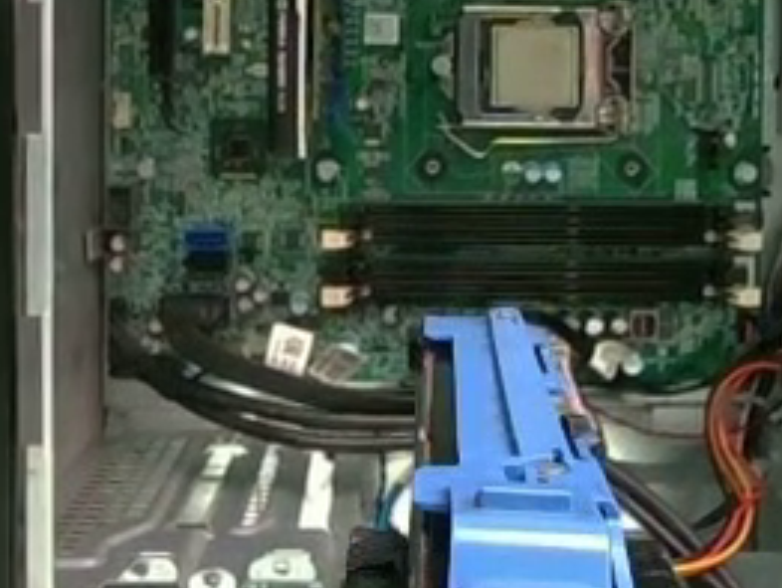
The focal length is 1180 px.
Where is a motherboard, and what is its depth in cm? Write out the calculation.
Pixel: (434, 28)
Endpoints: (111, 45), (764, 57)
Size in the image = sqrt((764 - 111)^2 + (57 - 45)^2) = 653 px
Real size: about 24.4 cm
Depth = focal length * real size / size in the image = 1180 * 24.4 / 653 = 44.1 cm
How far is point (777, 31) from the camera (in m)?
0.451
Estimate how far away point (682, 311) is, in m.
0.445
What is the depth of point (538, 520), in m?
0.135
